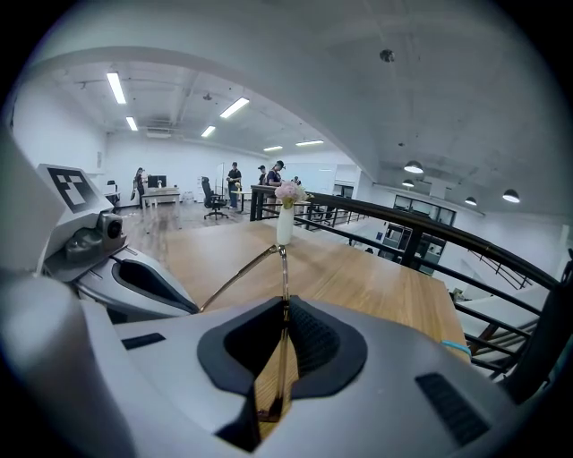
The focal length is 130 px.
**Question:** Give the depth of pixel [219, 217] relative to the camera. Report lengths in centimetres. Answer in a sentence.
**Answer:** Pixel [219, 217] is at a depth of 373.1 cm.

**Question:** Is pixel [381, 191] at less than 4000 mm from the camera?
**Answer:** No

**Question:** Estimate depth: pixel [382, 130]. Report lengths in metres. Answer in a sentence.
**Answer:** The depth of pixel [382, 130] is 2.621 m.

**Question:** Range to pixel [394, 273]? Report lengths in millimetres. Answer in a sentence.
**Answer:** Pixel [394, 273] is at a depth of 479 mm.

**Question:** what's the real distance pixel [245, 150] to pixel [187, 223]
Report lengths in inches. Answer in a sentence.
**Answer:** The segment joining pixel [245, 150] and pixel [187, 223] has a length of 170.4 in.

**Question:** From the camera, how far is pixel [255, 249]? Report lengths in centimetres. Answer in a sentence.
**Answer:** Along the camera's viewing axis, pixel [255, 249] is 56.7 cm out.

